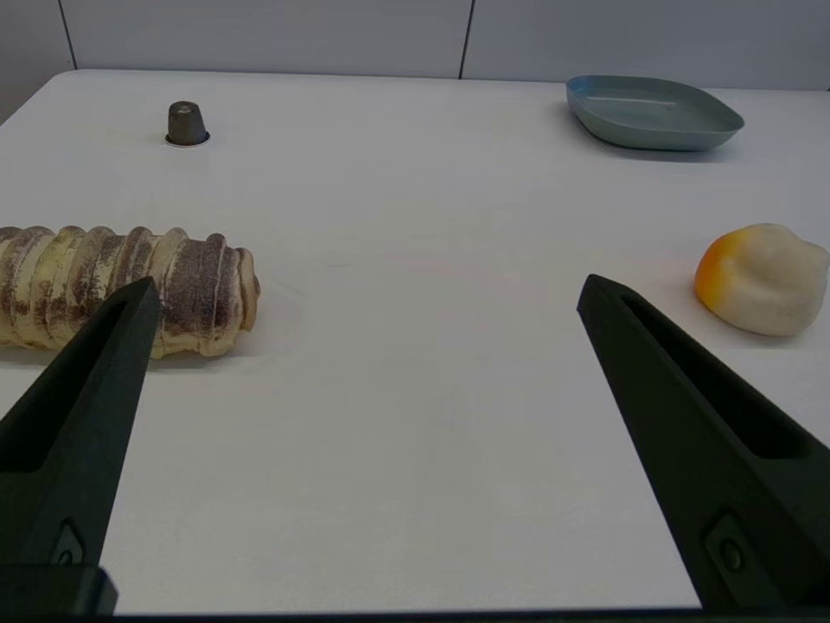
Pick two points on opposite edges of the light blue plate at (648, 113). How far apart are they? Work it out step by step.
Actual size ≈ 14.2 cm
Opposite edges: (570, 107), (743, 120)
Size in the image = √((743 − 570)² + (120 − 107)²) = 173 px
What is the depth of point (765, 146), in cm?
48.1
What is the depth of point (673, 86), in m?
0.53
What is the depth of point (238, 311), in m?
0.25
